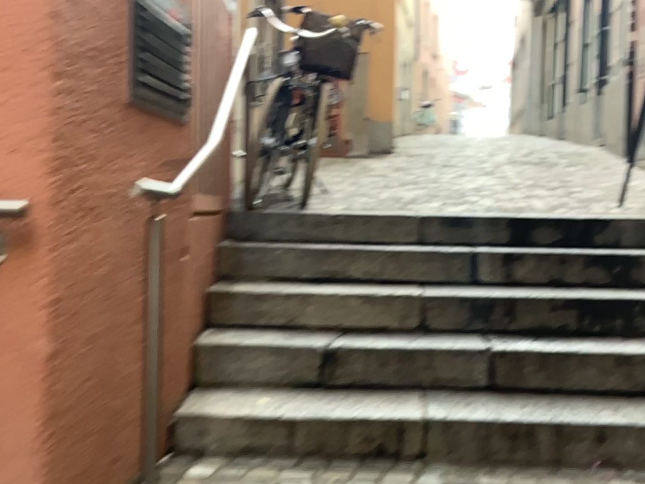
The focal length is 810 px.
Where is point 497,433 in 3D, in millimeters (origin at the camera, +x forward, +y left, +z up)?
(2698, -584, -638)

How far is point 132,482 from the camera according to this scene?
2319mm

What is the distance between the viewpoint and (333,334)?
10.7ft

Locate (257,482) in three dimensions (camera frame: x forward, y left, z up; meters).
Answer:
(2.42, 0.19, -0.71)

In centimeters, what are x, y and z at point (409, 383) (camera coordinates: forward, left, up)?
(299, -32, -52)

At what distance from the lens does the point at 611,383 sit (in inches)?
117

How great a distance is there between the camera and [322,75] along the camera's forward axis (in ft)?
15.1

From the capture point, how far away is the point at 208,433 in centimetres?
273

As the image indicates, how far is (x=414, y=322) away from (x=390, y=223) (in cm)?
74

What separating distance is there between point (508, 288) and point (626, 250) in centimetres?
68

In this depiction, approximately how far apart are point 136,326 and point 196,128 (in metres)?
1.06

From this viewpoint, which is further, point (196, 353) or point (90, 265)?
point (196, 353)

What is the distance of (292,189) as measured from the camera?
4.48 meters

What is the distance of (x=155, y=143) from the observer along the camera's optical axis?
2525mm

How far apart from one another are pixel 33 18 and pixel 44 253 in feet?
1.71

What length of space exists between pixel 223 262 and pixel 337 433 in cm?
128

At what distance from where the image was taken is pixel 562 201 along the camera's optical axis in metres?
4.62

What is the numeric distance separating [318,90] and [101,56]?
8.59ft

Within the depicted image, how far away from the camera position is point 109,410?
2.19 metres
